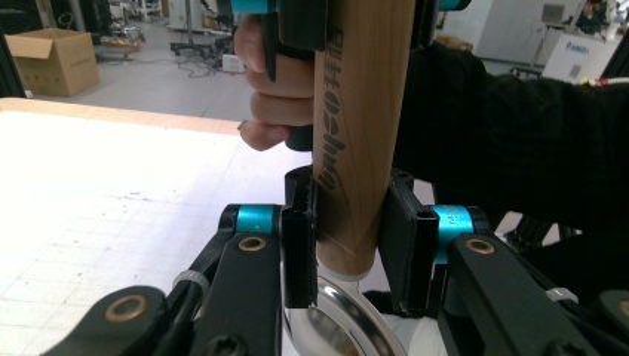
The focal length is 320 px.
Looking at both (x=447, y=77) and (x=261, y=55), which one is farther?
(x=447, y=77)

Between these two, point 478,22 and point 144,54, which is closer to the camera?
point 144,54

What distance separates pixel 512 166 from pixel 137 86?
2.774 meters

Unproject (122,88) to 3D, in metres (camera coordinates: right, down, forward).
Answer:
(-1.443, -0.672, 2.400)

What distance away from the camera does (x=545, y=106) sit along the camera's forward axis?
28.2 cm

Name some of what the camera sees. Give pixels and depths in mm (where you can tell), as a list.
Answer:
- handle [355,192]: 89 mm
- metal bowl [337,327]

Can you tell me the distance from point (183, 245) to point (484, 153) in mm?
294

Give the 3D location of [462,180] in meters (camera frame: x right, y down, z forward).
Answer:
(0.141, 0.002, 0.308)

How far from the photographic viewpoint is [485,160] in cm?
29.0

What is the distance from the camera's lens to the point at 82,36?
7.336 feet

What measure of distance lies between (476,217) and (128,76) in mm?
3145

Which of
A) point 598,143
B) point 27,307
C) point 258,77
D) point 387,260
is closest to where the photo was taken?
point 387,260

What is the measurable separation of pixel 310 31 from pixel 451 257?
0.199 ft

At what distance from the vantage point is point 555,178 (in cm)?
28.9

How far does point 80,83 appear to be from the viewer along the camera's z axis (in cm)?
222.7

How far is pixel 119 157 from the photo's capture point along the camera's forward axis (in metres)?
0.431

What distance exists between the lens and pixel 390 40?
0.073 m

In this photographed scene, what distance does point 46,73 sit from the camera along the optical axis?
2.049 m
